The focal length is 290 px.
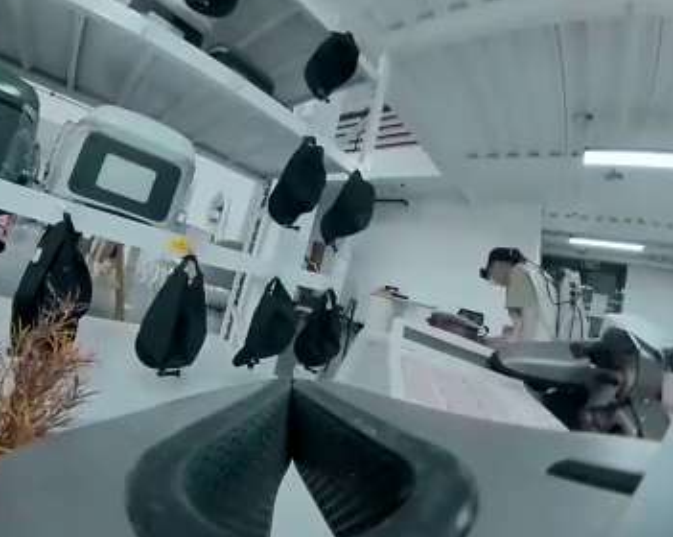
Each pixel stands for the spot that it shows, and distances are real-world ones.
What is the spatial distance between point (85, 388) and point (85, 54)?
87.0 cm

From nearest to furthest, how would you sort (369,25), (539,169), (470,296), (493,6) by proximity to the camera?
(493,6) < (369,25) < (539,169) < (470,296)

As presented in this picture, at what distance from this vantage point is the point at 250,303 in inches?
54.51

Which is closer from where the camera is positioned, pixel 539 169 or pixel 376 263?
pixel 539 169

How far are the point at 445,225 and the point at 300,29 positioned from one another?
156.84 inches

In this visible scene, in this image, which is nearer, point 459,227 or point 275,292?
point 275,292

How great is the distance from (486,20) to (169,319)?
2.218 meters

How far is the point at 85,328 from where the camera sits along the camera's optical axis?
0.752m

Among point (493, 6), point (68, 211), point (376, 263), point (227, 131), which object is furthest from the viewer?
point (376, 263)

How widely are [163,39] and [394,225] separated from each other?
15.013ft

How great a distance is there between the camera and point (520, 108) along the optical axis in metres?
2.267

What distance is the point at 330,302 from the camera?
0.985 m

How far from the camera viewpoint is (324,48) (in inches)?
29.45

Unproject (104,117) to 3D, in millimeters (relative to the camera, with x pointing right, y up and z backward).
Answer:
(-490, 323, -447)

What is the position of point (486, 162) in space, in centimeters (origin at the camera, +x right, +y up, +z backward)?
(184.7, 124.5, -327.9)

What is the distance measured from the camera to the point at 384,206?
4.961m

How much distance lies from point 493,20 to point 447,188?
2.954 meters

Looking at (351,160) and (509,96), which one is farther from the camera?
(509,96)

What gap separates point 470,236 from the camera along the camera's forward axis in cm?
416.9

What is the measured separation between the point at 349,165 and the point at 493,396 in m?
0.903

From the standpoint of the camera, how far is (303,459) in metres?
0.101

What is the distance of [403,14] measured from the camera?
161.9 cm

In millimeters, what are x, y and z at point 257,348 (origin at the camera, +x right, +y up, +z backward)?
(-193, -204, -700)
